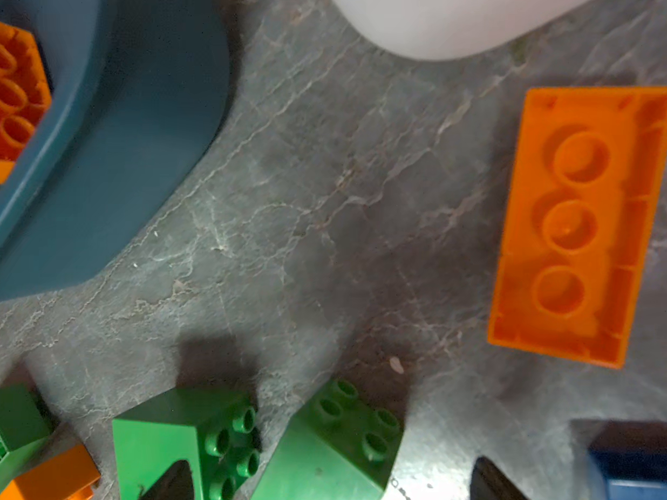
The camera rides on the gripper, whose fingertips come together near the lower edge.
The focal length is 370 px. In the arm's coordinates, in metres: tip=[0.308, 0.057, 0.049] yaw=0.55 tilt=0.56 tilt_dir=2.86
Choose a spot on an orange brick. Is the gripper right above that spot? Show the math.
Orange brick: pixel (42, 498)
Where the gripper would land: (334, 466)
Offset right in the image ≈ -0.140 m
Offset up in the image ≈ -0.046 m
Image right, in the arm's axes = (cos(yaw), sin(yaw)) = (cos(0.55), sin(0.55)) = (0.853, 0.523)
Image up, in the arm's axes = (-sin(yaw), cos(yaw)) = (-0.523, 0.853)
Move = offset right × image right + offset up × image up = -0.140 × (0.853, 0.523) + (-0.046) × (-0.523, 0.853) = (-0.095, -0.112) m
New position = tip + move = (0.308, 0.057) + (-0.095, -0.112) = (0.213, -0.055) m
Distance to move = √((-0.095)² + (-0.112)²) = 0.147 m
Lined up (within 0.02 m)? 0.147 ≥ 0.02, so no
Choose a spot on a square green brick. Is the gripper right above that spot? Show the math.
Square green brick: pixel (3, 430)
Where the gripper would land: (334, 466)
Offset right in the image ≈ -0.172 m
Offset up in the image ≈ -0.024 m (measured parallel to the ground, though from here the point appears above the landing spot)
Image right, in the arm's axes = (cos(yaw), sin(yaw)) = (cos(0.55), sin(0.55)) = (0.853, 0.523)
Image up, in the arm's axes = (-sin(yaw), cos(yaw)) = (-0.523, 0.853)
Move = offset right × image right + offset up × image up = -0.172 × (0.853, 0.523) + (-0.024) × (-0.523, 0.853) = (-0.134, -0.110) m
New position = tip + move = (0.308, 0.057) + (-0.134, -0.110) = (0.174, -0.053) m
Distance to move = √((-0.134)² + (-0.110)²) = 0.173 m
Lined up (within 0.02 m)? 0.173 ≥ 0.02, so no
